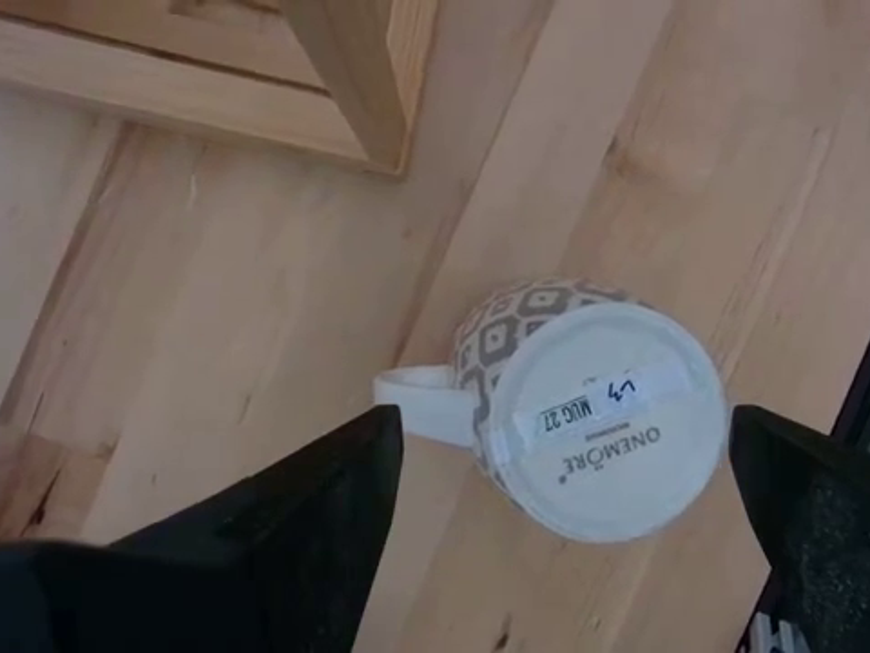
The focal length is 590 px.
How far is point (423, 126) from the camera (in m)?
0.244
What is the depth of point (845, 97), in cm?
26.5
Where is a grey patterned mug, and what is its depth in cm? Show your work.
Pixel: (599, 418)
Edges: (502, 488), (632, 301)
Apparent size = sqrt((632 - 502)^2 + (488 - 301)^2) = 228 px
True size ≈ 5.9 cm
Depth = focal length * true size / apparent size = 590 * 5.9 / 228 = 15.3 cm
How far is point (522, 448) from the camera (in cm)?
15.3
